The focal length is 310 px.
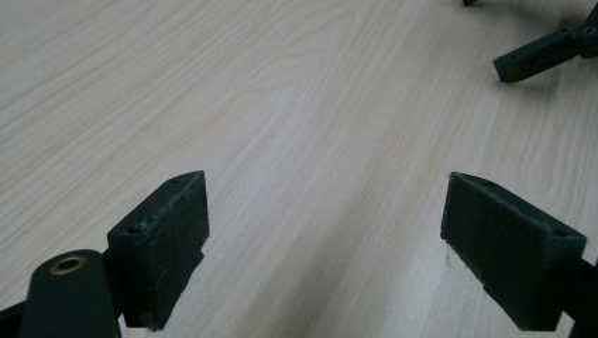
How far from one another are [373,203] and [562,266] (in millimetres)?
105

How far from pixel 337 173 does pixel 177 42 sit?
0.508 feet

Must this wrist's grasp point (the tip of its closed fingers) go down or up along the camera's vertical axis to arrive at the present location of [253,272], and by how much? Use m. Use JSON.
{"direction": "down", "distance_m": 0.042}

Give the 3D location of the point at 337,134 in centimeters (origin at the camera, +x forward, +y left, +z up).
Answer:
(19.0, -2.4, 2.2)

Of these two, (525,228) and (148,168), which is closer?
(525,228)

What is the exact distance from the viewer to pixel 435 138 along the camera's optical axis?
0.631ft

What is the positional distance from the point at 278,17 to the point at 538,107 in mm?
202

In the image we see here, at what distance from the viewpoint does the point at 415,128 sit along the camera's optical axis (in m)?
0.195

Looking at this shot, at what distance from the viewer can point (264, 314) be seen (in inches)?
5.40

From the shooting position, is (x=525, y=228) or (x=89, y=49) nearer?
(x=525, y=228)

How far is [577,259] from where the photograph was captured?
0.063 metres

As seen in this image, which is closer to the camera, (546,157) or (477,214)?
(477,214)

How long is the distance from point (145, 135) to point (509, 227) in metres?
0.182

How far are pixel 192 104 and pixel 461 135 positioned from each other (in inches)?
6.82

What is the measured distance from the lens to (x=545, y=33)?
9.98 inches

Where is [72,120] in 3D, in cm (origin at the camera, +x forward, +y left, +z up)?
(18.4, 13.8, 3.0)

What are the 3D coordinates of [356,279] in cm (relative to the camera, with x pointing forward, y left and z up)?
(14.7, -2.7, -5.3)

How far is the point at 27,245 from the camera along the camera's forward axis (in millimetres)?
146

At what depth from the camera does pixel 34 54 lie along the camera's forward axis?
8.31 inches

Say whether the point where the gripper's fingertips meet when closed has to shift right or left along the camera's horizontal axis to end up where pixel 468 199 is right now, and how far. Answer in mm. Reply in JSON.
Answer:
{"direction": "right", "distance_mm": 38}

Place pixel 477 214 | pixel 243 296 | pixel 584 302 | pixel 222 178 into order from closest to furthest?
pixel 584 302, pixel 477 214, pixel 243 296, pixel 222 178

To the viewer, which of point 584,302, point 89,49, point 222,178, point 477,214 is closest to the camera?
point 584,302

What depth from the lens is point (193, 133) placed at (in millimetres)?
184

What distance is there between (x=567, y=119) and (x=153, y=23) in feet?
1.005

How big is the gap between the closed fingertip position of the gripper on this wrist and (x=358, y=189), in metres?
0.063

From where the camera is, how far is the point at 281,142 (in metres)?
0.184

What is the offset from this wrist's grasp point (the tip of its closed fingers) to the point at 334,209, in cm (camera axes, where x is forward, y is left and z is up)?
(5.1, -1.0, -1.4)
